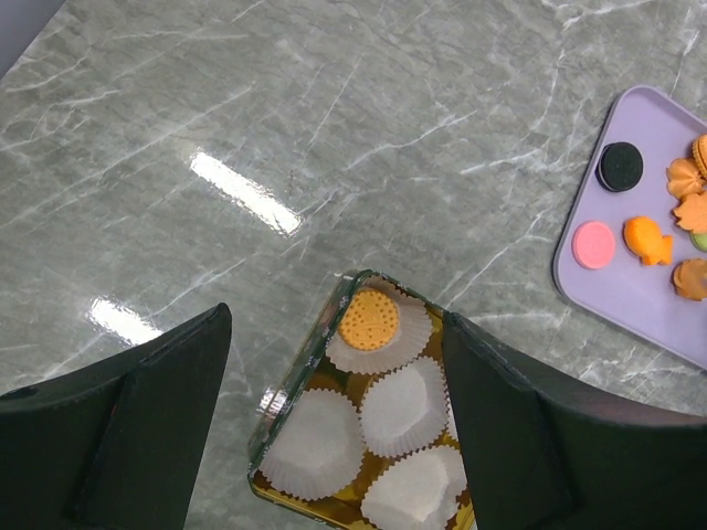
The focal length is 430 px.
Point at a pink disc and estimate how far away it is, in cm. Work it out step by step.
Pixel: (592, 242)
Edge pixels: (593, 221), (593, 268)
Apparent size = 268 - 221 = 47 px
Actual size ≈ 4.4 cm
Depth = focal length * actual size / apparent size = 430 * 4.4 / 47 = 40.3 cm
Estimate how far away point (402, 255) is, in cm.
36.0
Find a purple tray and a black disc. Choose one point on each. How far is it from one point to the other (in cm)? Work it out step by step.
Purple tray: pixel (630, 293), depth ≈ 41.5 cm
Black disc: pixel (620, 171), depth ≈ 39.6 cm
Gap in the image plane ≈ 11.6 cm
Depth gap = 41.5 - 39.6 = 1.9 cm
Straight-line distance = sqrt(gap in the image plane^2 + depth gap^2) = sqrt(11.6^2 + 1.9^2) = 11.8 cm
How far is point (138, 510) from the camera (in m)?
0.088
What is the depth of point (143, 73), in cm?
31.0
